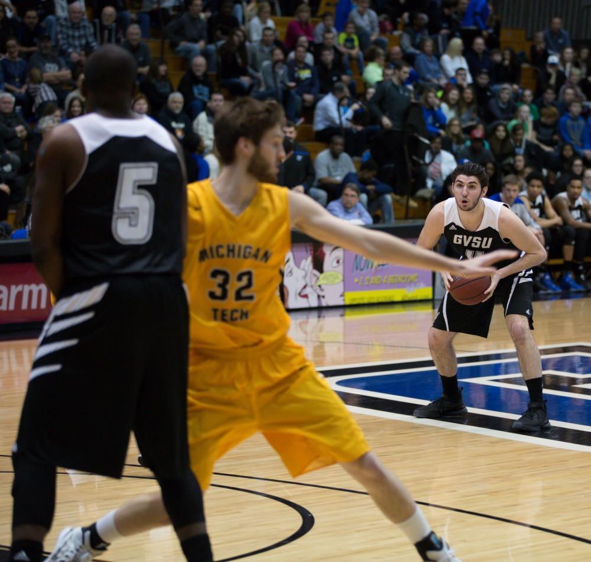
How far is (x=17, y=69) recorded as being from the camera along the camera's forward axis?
13766mm

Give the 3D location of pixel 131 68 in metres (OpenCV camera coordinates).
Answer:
(-0.49, -0.63, 3.09)

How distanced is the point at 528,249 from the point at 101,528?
12.6 feet

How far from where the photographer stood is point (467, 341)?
1064 cm

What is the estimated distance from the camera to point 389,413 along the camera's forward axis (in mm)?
7168

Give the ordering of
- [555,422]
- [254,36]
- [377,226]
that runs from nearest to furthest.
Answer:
[555,422], [377,226], [254,36]

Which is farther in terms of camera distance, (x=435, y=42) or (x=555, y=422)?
(x=435, y=42)

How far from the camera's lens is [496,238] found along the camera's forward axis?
6664mm

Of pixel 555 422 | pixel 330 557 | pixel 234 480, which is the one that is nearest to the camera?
pixel 330 557

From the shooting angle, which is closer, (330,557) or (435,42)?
(330,557)

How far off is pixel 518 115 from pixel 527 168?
1587 millimetres

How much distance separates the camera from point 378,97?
1617 centimetres

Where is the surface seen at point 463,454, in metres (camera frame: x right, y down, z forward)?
(0.97, 1.00, 5.97)

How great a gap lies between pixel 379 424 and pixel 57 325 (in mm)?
4052

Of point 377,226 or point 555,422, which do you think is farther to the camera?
point 377,226

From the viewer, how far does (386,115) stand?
16141 millimetres

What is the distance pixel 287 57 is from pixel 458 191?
1023cm

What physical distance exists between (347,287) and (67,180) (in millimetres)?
10603

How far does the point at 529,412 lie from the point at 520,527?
223cm

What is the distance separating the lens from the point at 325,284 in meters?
13.3

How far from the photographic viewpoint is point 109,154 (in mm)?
3016

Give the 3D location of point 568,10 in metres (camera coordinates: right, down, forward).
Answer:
(6.18, -6.12, 23.38)

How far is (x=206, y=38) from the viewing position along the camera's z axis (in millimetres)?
16328
